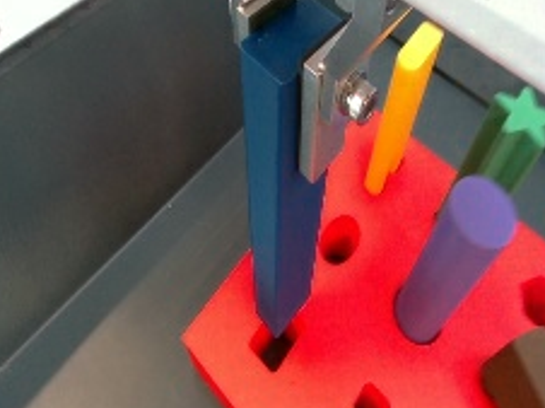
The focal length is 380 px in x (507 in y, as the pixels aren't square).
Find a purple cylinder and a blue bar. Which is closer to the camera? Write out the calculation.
Purple cylinder: pixel (478, 218), depth ≈ 18.5 cm
Blue bar: pixel (285, 208), depth ≈ 16.3 cm
Compare the depths: 16.3 < 18.5
Closer: blue bar
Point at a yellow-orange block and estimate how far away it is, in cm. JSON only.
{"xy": [415, 59], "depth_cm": 23.2}
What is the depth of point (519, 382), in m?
0.211
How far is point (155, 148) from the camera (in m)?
0.336
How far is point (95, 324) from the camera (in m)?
0.310
